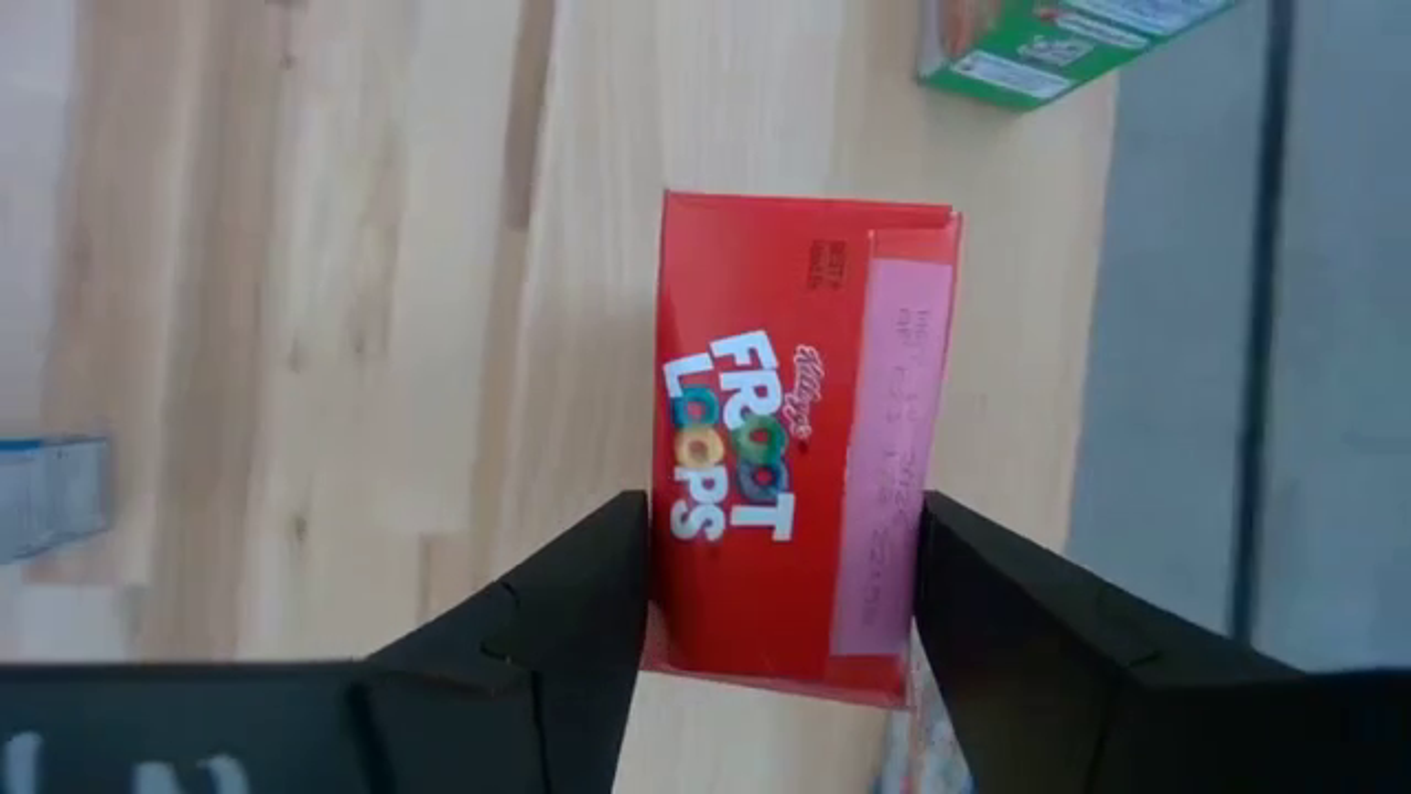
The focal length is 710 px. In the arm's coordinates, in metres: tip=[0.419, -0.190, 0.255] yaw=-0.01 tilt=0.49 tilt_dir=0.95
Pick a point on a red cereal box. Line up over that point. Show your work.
Red cereal box: at (805, 290)
Going straight down, the gripper lands at: (783, 524)
Offset right in the picture ≈ -0.006 m (measured parallel to the ground, though from here the point appears right of the landing spot)
Offset up in the picture ≈ 0.032 m
Picture right, in the arm's axes = (cos(yaw), sin(yaw)) = (cos(-0.01), sin(-0.01)) = (1.000, -0.010)
Picture up, in the arm's axes = (-sin(yaw), cos(yaw)) = (0.010, 1.000)
Move = offset right · picture right + offset up · picture up = -0.006 · (1.000, -0.010) + 0.032 · (0.010, 1.000) = (-0.006, 0.032) m
Goal = tip + move = (0.419, -0.190) + (-0.006, 0.032) = (0.413, -0.158) m
Distance to move = √((-0.006)² + 0.032²) = 0.033 m
Lined up before moving (within 0.02 m)? 0.033 ≥ 0.02, so no
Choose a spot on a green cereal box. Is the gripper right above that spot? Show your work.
Green cereal box: at (1010, 51)
Going straight down, the gripper lands at: (783, 524)
Offset right in the picture ≈ 0.100 m
Offset up in the picture ≈ 0.125 m
Picture right, in the arm's axes = (cos(yaw), sin(yaw)) = (cos(-0.01), sin(-0.01)) = (1.000, -0.010)
Picture up, in the arm's axes = (-sin(yaw), cos(yaw)) = (0.010, 1.000)
Move = offset right · picture right + offset up · picture up = 0.100 · (1.000, -0.010) + 0.125 · (0.010, 1.000) = (0.101, 0.124) m
Goal = tip + move = (0.419, -0.190) + (0.101, 0.124) = (0.520, -0.066) m
Distance to move = √(0.101² + 0.124²) = 0.160 m
Lined up (within 0.02 m)? 0.160 ≥ 0.02, so no
